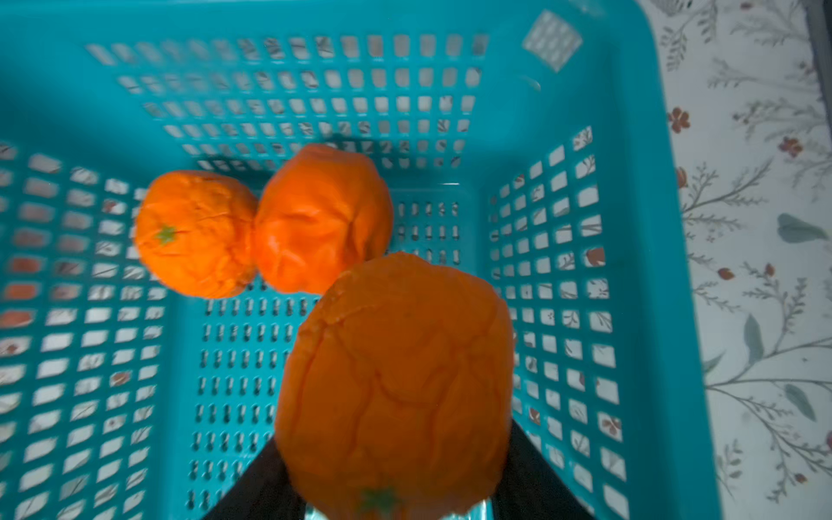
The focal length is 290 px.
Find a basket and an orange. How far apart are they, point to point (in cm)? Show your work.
Basket: at (498, 103), depth ≈ 14.2 cm
Orange: at (356, 403), depth ≈ 6.7 cm
Gap in the image plane ≈ 11.6 cm
Depth gap = 14.2 - 6.7 = 7.5 cm
Straight-line distance = √(gap in the image plane² + depth gap²) = √(11.6² + 7.5²) = 13.8 cm
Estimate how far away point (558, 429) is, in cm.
12.5
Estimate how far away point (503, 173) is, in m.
0.16
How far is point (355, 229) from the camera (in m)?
0.14
